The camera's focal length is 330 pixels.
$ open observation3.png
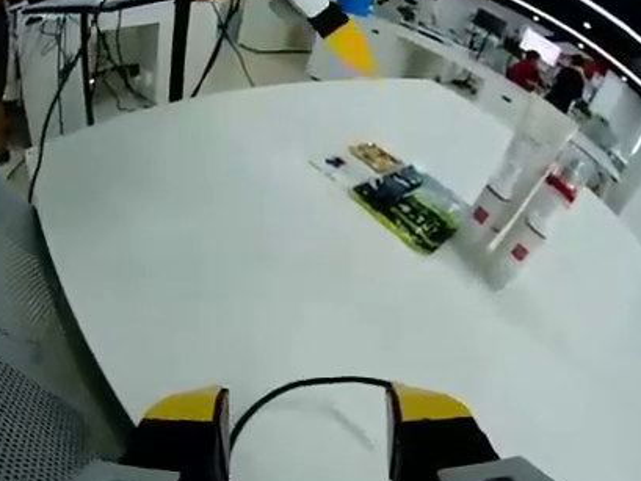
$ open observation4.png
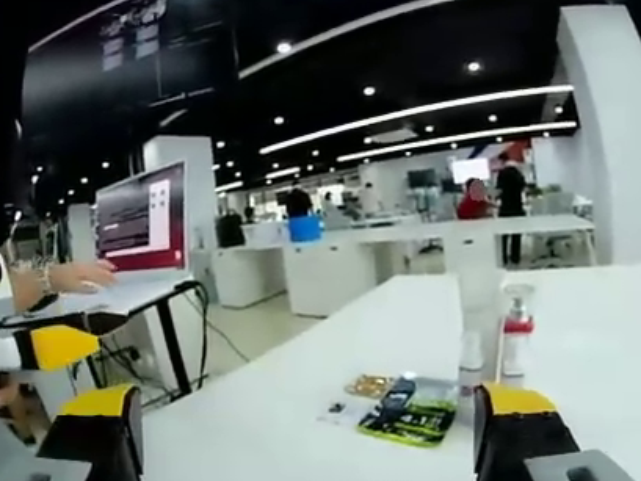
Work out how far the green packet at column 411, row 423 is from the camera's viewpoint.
Its depth is about 37.2 cm.
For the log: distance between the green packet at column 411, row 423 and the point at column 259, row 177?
About 542.8 cm apart.
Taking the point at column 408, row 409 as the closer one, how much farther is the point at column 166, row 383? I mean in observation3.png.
Close to 9.7 cm.
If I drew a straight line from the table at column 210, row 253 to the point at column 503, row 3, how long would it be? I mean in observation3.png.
Just about 605.9 cm.
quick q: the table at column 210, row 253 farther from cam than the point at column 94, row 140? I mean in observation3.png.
no
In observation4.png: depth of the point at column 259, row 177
About 551.3 cm.
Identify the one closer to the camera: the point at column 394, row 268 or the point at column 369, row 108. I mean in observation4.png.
The nearer one is the point at column 394, row 268.
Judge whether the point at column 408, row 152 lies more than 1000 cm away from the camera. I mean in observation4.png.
no
